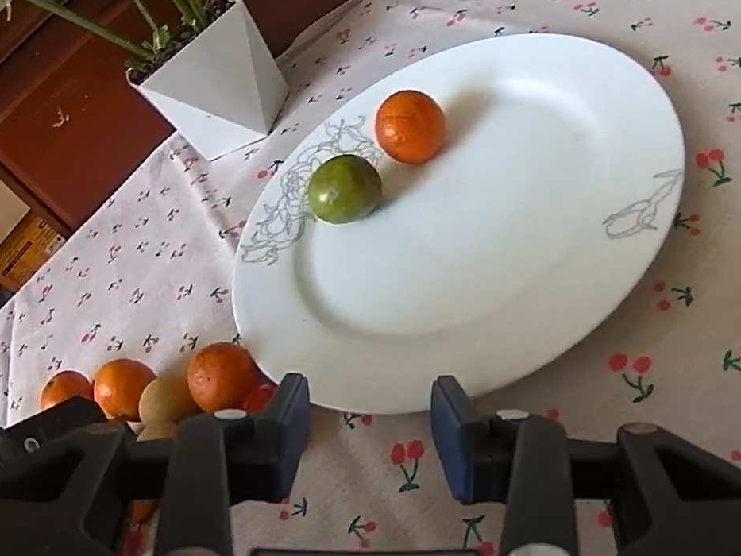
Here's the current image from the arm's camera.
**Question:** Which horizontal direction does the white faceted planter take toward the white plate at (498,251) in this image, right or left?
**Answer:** Right

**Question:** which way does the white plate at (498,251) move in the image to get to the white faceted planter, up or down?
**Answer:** Up

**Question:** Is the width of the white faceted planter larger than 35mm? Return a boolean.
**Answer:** True

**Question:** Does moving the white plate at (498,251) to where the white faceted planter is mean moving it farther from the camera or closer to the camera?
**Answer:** Farther

